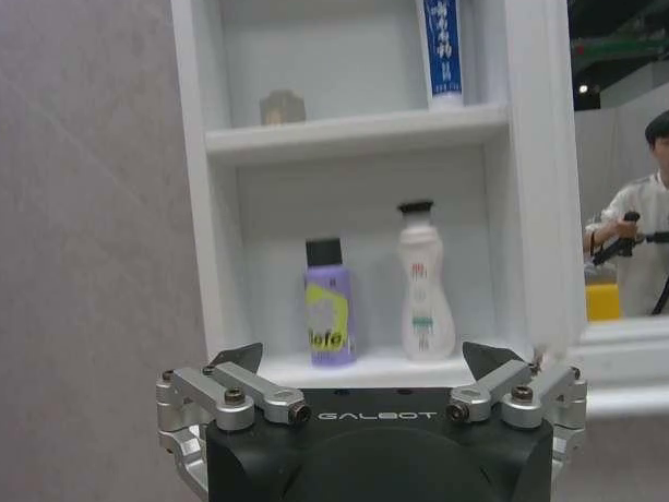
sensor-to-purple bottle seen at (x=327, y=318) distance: 14.5 inches
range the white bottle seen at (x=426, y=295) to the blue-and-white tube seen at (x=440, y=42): 9.2 inches
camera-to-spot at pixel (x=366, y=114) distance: 17.6 inches
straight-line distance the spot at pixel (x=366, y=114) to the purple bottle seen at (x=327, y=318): 8.7 inches
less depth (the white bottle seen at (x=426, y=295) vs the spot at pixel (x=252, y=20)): the white bottle seen at (x=426, y=295)
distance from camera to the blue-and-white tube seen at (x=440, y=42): 15.3 inches
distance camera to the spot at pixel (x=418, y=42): 17.2 inches
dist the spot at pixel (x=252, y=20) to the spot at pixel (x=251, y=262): 10.0 inches
